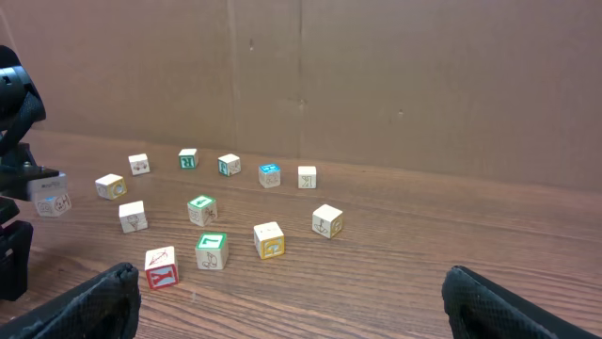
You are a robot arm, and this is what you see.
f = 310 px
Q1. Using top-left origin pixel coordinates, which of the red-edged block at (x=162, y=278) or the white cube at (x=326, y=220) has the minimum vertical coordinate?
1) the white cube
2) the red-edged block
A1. 1)

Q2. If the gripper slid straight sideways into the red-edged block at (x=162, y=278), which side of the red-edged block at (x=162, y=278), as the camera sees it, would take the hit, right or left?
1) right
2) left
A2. 1)

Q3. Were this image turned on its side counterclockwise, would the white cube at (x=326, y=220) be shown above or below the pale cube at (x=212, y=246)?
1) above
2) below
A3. 1)

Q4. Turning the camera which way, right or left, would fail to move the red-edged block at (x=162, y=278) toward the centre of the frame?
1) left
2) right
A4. 2)

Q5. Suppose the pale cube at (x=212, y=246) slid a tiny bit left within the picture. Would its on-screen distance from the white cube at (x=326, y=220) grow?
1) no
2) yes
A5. 2)

